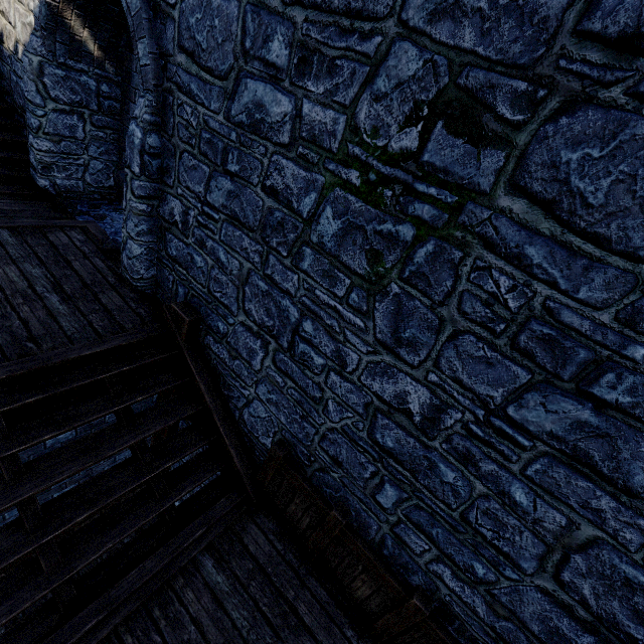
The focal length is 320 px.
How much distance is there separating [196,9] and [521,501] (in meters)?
5.03

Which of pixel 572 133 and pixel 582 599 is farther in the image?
pixel 582 599

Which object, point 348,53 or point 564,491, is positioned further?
point 348,53

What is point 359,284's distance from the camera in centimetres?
270

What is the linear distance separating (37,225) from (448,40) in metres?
6.13

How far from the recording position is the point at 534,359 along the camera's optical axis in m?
2.07

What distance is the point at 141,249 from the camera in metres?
4.34

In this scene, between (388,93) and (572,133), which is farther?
(388,93)

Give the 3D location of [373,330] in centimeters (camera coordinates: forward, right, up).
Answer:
(273, 44, -7)

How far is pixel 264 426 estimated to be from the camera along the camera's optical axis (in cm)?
399

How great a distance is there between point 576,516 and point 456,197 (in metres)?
2.27

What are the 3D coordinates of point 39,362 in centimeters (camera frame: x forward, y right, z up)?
(331, -290, -42)

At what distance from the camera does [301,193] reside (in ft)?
9.27

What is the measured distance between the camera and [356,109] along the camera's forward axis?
2.36 meters

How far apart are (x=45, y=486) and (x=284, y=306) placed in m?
2.73

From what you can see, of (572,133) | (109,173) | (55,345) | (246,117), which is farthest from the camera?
(109,173)

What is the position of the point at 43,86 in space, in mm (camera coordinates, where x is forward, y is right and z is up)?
(5082, -4391, 3724)

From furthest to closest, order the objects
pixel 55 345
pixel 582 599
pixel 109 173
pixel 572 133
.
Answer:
pixel 109 173
pixel 55 345
pixel 582 599
pixel 572 133

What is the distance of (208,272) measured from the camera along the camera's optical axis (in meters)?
3.89

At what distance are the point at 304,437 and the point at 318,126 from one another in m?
3.03

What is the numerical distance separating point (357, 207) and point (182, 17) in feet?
8.93

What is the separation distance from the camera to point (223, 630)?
310cm

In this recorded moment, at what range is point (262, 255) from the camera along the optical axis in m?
3.29
